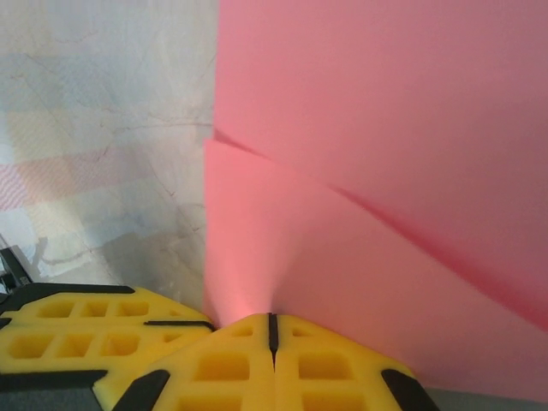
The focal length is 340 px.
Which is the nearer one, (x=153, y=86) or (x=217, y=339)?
(x=217, y=339)

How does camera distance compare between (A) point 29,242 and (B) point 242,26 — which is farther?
(A) point 29,242

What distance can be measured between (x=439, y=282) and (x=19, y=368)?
102mm

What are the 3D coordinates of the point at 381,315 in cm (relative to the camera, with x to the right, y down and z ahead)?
(2.3, 2.2, 6.9)

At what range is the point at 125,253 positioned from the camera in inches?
6.15

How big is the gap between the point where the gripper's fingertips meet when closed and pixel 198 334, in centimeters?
3.0

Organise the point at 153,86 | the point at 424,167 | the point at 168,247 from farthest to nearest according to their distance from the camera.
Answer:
the point at 168,247 > the point at 153,86 > the point at 424,167

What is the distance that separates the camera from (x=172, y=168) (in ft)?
0.35

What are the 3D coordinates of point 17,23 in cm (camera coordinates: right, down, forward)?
(-12.5, -9.0, 16.5)

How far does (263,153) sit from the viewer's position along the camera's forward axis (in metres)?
0.08

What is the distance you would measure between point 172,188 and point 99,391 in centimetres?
6.0

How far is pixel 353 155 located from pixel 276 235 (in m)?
0.03

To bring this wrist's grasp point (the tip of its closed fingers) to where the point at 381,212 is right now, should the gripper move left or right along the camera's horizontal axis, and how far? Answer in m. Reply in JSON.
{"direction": "right", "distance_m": 0.019}

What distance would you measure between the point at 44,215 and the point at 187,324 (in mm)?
191

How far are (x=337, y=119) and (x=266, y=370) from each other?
0.05 metres

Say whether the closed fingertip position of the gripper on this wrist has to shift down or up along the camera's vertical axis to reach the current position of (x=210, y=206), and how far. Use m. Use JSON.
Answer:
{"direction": "up", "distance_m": 0.035}

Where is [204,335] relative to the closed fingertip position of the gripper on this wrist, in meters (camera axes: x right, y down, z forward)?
(-0.023, 0.007, 0.017)

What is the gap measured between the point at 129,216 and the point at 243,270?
69 mm

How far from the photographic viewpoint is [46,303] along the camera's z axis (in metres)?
0.11

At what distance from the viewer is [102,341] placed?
0.324 ft

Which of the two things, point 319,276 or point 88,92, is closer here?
point 319,276

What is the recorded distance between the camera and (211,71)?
0.08 m

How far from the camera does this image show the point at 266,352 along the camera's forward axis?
6.9 cm

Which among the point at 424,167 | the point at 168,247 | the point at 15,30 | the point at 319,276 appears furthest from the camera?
the point at 15,30

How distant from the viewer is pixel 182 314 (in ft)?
0.39

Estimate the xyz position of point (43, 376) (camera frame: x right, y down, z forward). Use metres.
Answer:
(-0.057, 0.043, 0.084)

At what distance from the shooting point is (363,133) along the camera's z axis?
61 mm
